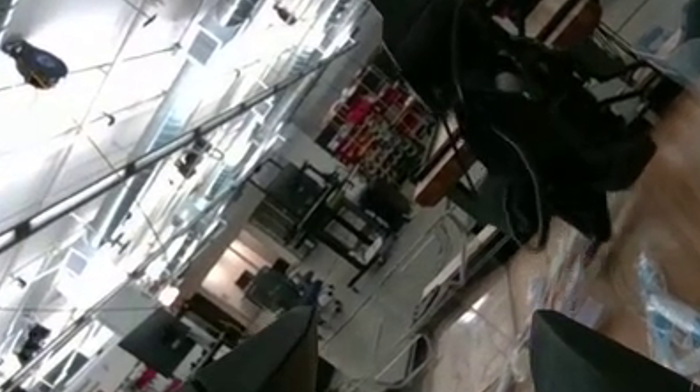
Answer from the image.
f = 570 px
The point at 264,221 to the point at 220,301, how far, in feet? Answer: Roughly 2.8 feet.
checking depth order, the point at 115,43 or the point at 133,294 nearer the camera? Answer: The point at 115,43.
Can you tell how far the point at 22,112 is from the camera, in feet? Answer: Roughly 13.2 feet.
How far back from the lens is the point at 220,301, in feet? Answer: Roughly 17.2 feet.
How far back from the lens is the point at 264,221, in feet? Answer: Roughly 18.1 feet.
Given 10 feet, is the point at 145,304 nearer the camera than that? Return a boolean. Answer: False
